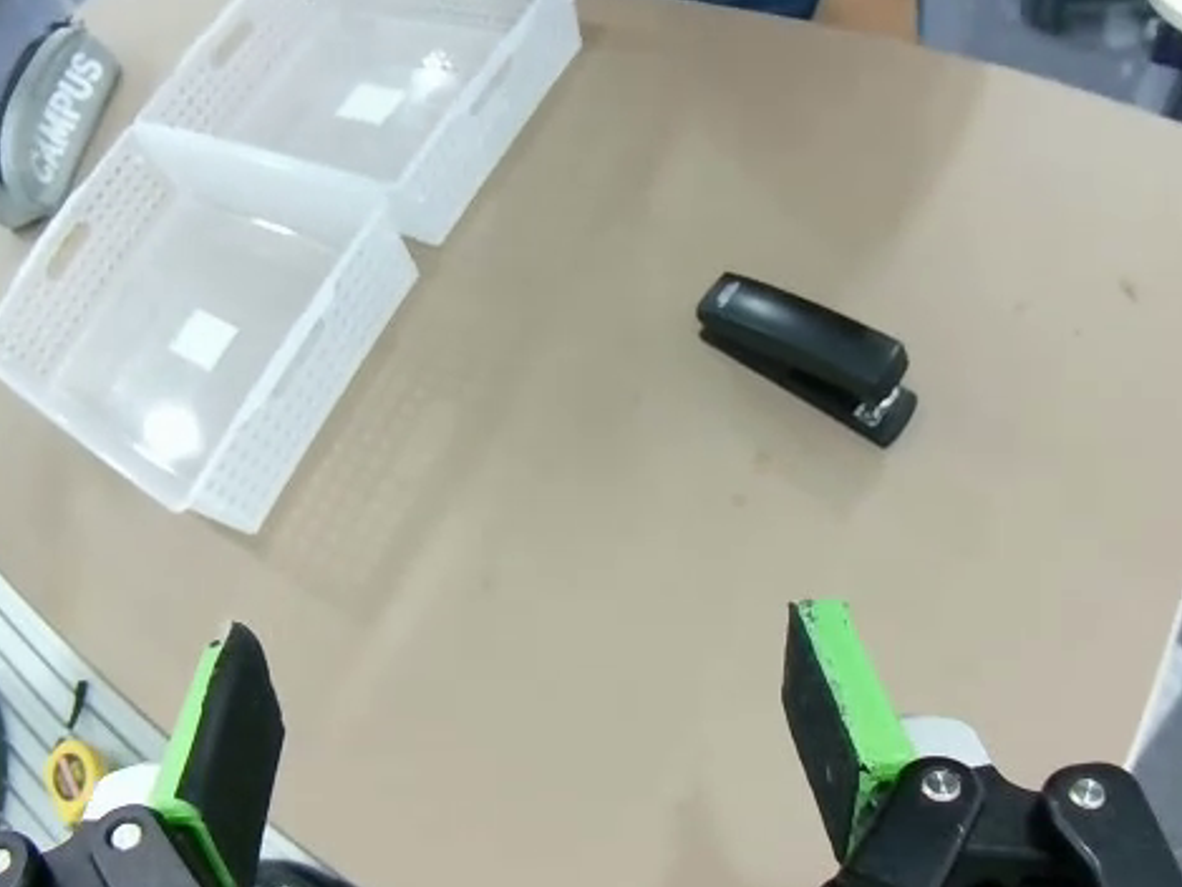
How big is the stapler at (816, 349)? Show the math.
Physical span ≈ 11.8 cm
Endpoints: (711, 287), (912, 407)
Span in the image = √((912 − 711)² + (407 − 287)²) = 234 px
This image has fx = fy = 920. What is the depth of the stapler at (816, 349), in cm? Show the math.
Depth = focal length × physical span ÷ span in the image = 920 × 11.8 ÷ 234 = 46.4 cm
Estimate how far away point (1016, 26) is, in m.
1.692
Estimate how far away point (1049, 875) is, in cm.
9.0
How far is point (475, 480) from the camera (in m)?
0.490
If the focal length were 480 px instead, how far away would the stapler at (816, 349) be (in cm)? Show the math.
Depth = focal length × physical span ÷ span in the image = 480 × 11.8 ÷ 234 = 24.2 cm
